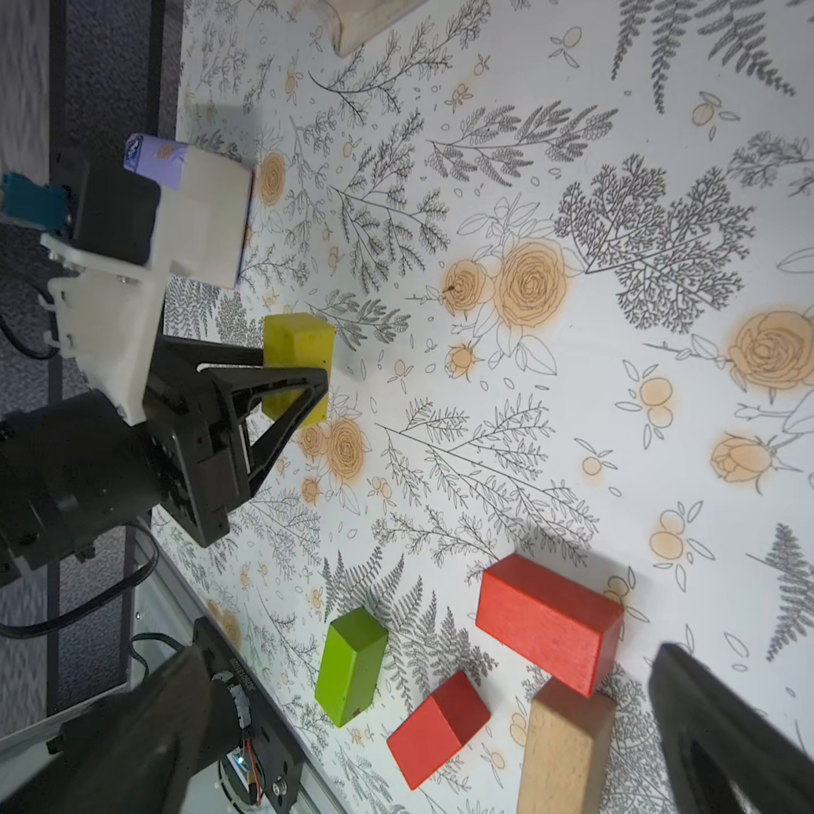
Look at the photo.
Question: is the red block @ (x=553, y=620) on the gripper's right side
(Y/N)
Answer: Y

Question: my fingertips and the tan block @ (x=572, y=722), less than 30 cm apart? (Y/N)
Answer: Y

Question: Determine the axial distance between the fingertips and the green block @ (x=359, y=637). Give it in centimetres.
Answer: approx. 14.3 cm

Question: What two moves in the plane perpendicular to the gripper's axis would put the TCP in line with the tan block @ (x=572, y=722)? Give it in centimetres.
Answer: right 6.3 cm / down 11.1 cm

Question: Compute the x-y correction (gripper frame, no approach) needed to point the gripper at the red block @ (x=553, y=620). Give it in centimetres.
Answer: right 5.6 cm / down 7.7 cm

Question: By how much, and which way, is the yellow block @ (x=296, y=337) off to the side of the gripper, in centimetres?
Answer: left 7.2 cm

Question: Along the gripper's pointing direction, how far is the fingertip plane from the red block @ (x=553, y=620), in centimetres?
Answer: approx. 7.8 cm

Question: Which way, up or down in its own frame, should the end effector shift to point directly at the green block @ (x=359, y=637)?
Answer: down

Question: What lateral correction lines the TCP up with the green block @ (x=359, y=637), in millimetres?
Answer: left 43 mm

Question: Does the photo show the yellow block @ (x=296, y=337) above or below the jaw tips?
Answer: above

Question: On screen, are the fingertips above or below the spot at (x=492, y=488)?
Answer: below

